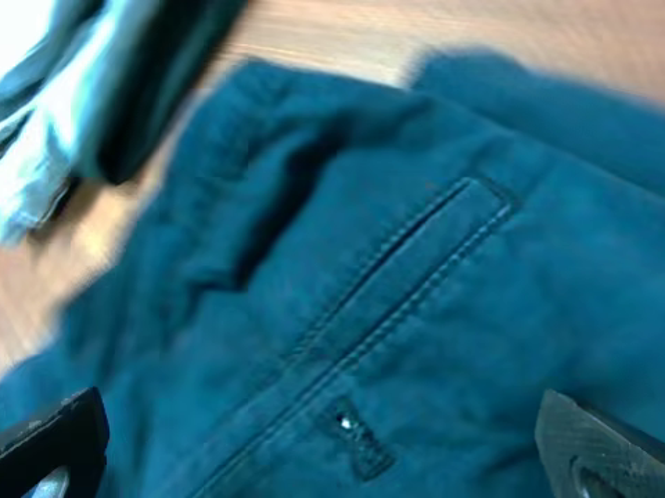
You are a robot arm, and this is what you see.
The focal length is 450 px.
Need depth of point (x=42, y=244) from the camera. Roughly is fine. 33 cm.
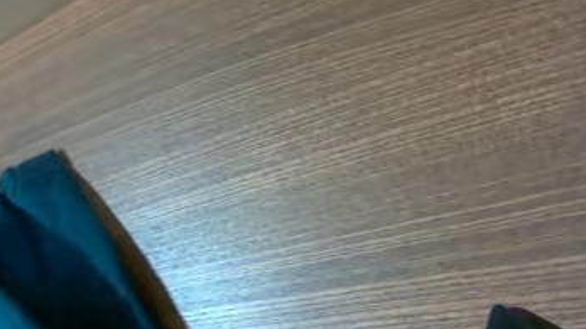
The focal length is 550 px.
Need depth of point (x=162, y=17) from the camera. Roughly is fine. 34 cm.
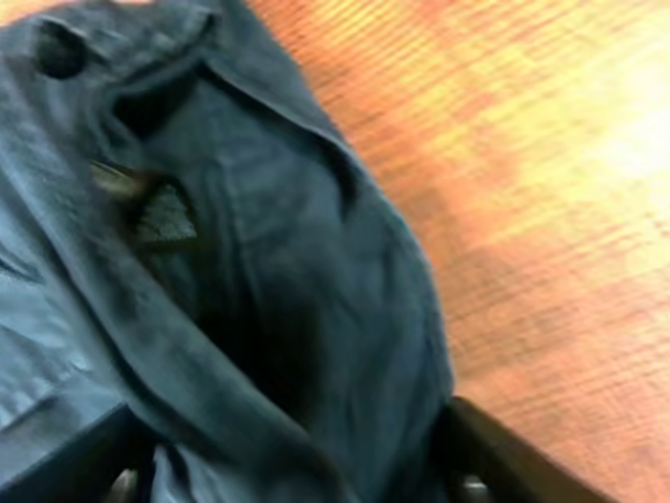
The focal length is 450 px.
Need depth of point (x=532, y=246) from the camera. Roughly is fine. 9 cm.
